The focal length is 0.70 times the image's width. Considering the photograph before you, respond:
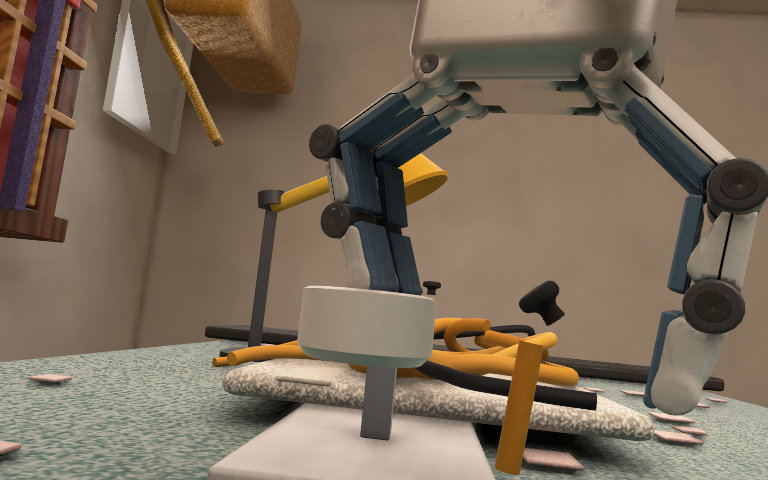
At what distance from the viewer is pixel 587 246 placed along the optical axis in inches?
109.88

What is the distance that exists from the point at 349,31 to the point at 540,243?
5.236ft

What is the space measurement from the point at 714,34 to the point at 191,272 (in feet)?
10.18

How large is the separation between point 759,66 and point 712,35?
0.29 metres

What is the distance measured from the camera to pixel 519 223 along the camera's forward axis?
2836mm

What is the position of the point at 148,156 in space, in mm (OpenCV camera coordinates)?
(-1265, -449, 2899)

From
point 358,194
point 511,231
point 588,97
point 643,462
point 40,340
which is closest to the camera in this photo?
point 588,97

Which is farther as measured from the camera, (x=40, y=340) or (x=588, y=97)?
(x=40, y=340)

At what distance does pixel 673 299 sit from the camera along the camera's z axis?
2.72m

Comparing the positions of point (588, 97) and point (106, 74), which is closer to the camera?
point (588, 97)

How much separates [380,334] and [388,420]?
0.415 ft

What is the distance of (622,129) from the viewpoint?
2865 millimetres

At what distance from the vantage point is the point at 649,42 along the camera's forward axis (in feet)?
0.54

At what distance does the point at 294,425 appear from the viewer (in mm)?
307

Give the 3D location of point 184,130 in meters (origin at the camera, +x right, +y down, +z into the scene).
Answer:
(-1.134, -0.622, 3.066)

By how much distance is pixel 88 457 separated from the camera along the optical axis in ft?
0.89

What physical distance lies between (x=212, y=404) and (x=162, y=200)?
282.4 cm

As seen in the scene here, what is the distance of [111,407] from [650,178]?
293.2 centimetres

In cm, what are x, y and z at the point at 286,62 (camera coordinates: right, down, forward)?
(-47.7, -86.9, 264.2)

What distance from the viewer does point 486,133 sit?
2.92 metres

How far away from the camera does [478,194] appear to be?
9.438ft

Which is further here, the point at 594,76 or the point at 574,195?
the point at 574,195

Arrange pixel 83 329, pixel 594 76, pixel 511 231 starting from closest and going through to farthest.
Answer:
1. pixel 594 76
2. pixel 83 329
3. pixel 511 231
